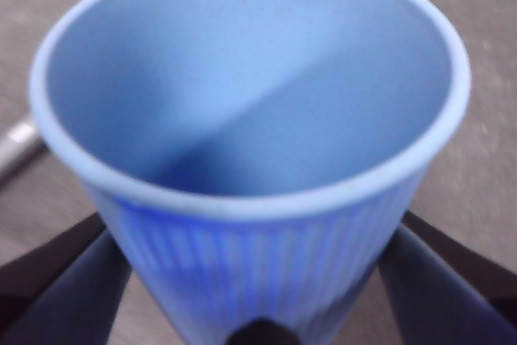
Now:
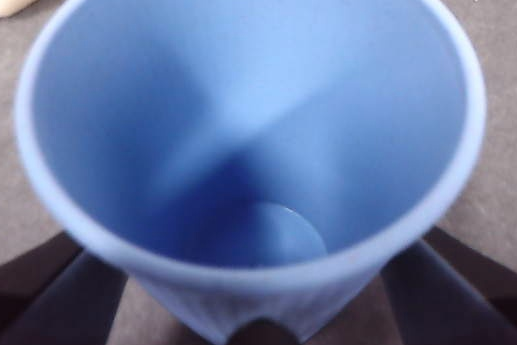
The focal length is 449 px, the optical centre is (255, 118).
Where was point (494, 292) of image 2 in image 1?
on the gripper
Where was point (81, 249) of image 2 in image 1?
on the gripper
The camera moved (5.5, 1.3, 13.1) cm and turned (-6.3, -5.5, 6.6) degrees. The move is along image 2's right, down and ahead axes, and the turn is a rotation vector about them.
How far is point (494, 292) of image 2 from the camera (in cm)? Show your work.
In image 1: it moves with the camera, so can't triangulate
Depth ~ 9.2 cm
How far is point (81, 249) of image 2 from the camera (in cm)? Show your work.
In image 1: it moves with the camera, so can't triangulate
Depth ~ 10.3 cm
